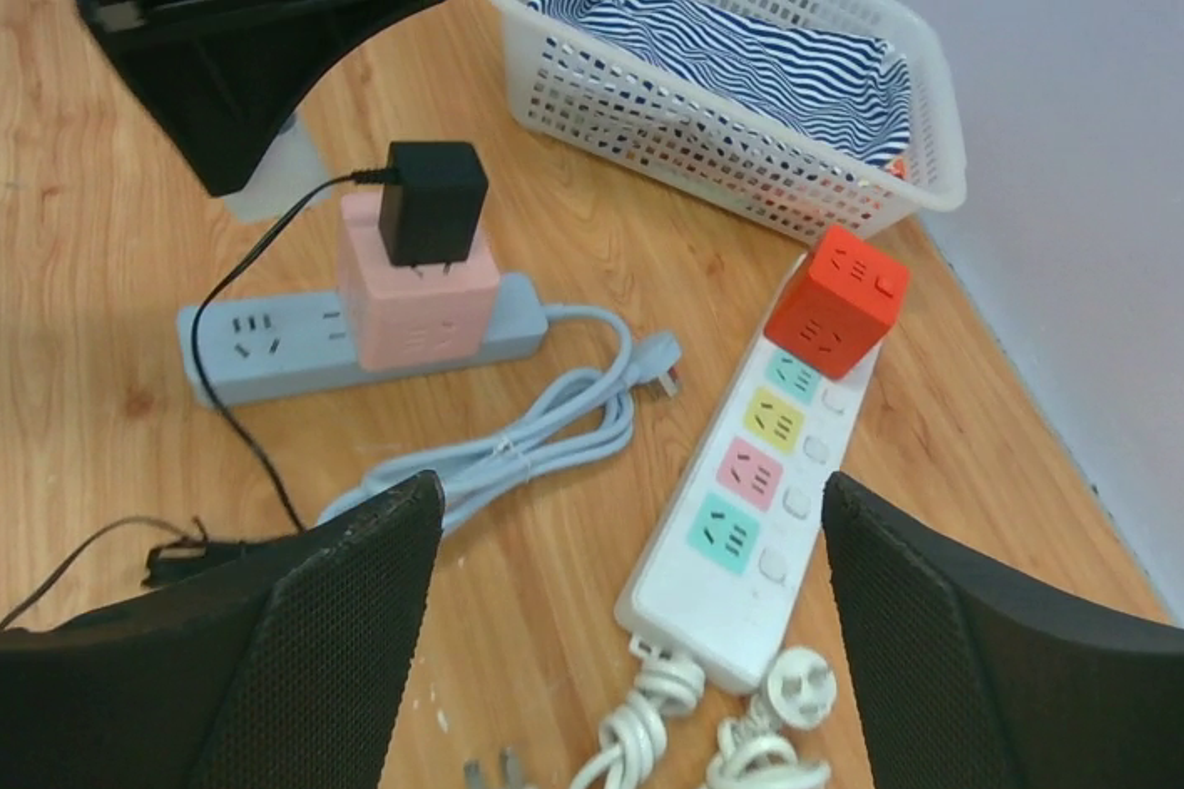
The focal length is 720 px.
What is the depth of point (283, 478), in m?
0.331
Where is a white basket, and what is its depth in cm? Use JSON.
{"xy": [810, 191], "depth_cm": 49.9}
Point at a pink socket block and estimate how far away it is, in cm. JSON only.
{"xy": [751, 473], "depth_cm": 39.7}
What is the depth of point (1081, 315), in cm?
56.8
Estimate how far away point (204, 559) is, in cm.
29.2
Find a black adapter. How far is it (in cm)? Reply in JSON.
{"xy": [432, 203], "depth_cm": 28.4}
